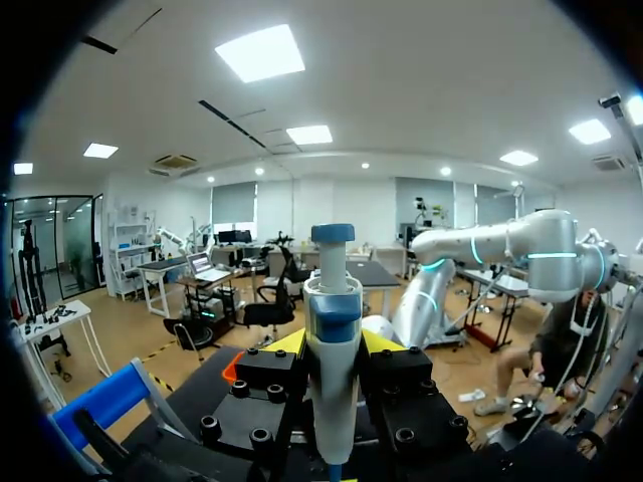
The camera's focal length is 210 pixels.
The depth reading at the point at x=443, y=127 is 7 feet.
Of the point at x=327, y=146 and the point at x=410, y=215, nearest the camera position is the point at x=327, y=146.
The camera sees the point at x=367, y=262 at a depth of 9 feet.
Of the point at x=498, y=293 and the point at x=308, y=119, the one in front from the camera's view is the point at x=308, y=119.
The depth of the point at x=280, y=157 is 12 feet.
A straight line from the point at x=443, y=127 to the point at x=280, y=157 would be 9 feet long.
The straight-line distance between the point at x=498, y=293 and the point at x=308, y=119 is 15 feet.
